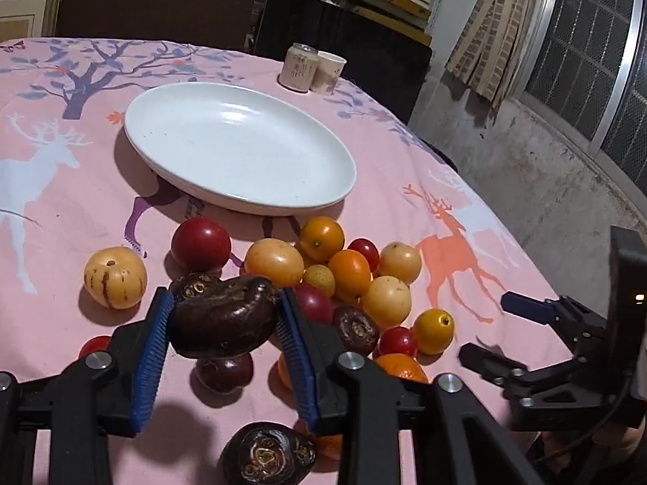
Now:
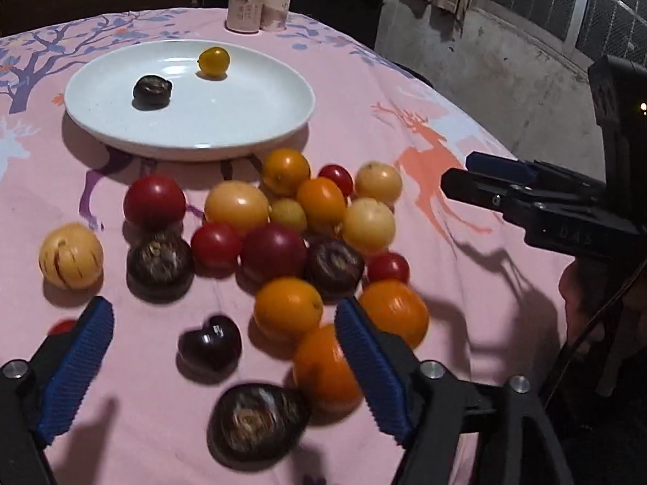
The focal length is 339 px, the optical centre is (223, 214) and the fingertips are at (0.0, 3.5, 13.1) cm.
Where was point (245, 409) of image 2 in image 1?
[262, 446]
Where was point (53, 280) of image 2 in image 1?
[96, 297]
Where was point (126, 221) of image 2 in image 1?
[170, 255]
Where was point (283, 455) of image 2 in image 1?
out of view
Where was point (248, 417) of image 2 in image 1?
[263, 453]
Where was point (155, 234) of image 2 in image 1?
[199, 274]
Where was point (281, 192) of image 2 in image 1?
[316, 257]
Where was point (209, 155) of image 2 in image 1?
[253, 209]
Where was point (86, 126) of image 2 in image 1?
[142, 152]
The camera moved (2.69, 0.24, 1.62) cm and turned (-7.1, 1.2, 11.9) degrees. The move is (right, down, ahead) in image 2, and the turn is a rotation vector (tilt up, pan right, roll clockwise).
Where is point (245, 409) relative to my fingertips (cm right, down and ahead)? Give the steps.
Match in image 1: (262, 446)
Lens distortion: too large to triangulate
Estimated depth ≈ 13.1 cm
Right of the camera ≈ 1.0 cm
Down from the camera ≈ 8.6 cm
From the fingertips = (right, down, depth) − fingertips = (1.0, 8.6, 13.1) − (0.0, 3.5, 13.1) = (1.0, 5.1, 0.0) cm
Would closing now pinch that exact spot? no
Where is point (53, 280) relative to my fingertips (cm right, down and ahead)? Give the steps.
Match in image 1: (96, 297)
Lens distortion: too large to triangulate
Estimated depth ≈ 17.2 cm
Right of the camera ≈ -9.6 cm
Down from the camera ≈ 3.8 cm
From the fingertips = (right, down, depth) − fingertips = (-9.6, 3.8, 17.2) − (0.0, 3.5, 13.1) = (-9.6, 0.3, 4.1) cm
Would closing now pinch that exact spot? no
